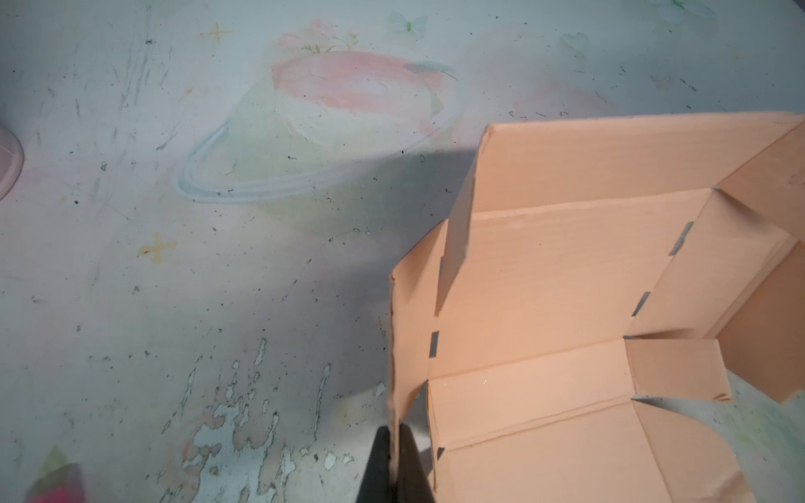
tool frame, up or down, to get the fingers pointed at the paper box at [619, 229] Up.
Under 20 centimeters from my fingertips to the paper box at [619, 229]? Yes.
